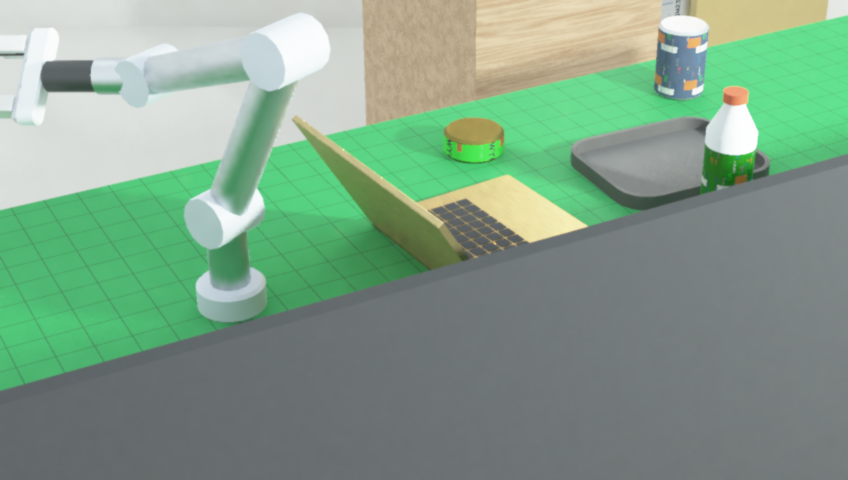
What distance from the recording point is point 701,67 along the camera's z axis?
219.1 cm

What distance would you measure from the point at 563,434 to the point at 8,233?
2.586 feet

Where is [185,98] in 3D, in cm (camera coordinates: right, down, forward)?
(-66.2, -39.3, 407.8)

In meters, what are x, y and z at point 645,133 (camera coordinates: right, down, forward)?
(0.315, -0.151, 2.088)

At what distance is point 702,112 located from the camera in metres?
2.17

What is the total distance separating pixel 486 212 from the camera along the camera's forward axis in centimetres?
188.4

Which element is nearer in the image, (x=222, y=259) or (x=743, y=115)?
(x=222, y=259)

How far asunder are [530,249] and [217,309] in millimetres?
439

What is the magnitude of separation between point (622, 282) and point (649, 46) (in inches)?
73.27

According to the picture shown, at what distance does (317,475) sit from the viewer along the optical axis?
138.5 centimetres

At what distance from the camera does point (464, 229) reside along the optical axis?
1.84 metres

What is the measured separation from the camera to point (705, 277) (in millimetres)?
1520

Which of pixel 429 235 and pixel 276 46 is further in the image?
pixel 429 235

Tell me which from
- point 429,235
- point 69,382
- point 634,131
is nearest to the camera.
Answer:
point 69,382

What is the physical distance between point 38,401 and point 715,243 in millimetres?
697

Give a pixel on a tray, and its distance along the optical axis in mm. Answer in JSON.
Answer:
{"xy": [650, 162], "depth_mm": 2024}

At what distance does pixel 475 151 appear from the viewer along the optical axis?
2.02 m

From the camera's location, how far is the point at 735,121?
1.80 metres
